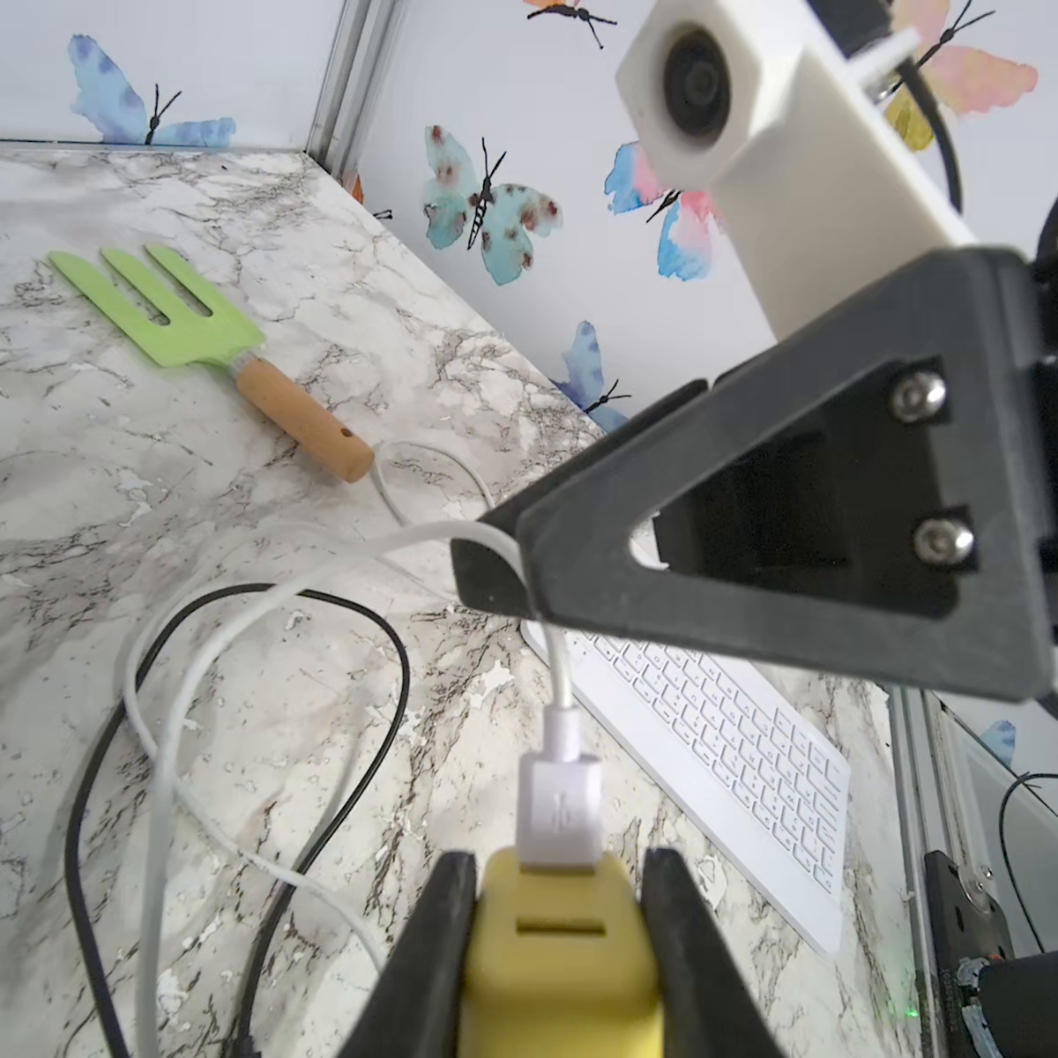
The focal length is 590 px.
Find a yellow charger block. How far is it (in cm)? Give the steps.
Location: (562, 972)
Endpoints: (466, 953), (652, 953)
Apparent size = 652 - 466 = 186 px
Actual size ≈ 2.3 cm
Distance = focal length × actual size / apparent size = 590 × 2.3 / 186 = 7.3 cm
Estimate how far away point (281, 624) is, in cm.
26.9
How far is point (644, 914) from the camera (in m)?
0.083
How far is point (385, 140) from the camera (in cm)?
58.4
